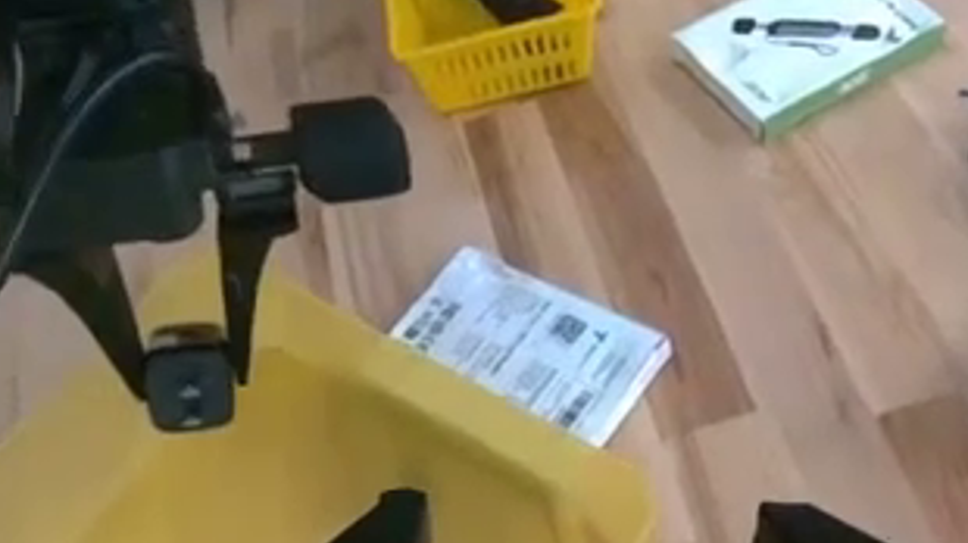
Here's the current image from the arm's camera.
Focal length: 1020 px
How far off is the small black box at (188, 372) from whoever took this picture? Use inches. 15.2 inches
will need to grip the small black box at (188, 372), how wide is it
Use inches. 1.3 inches
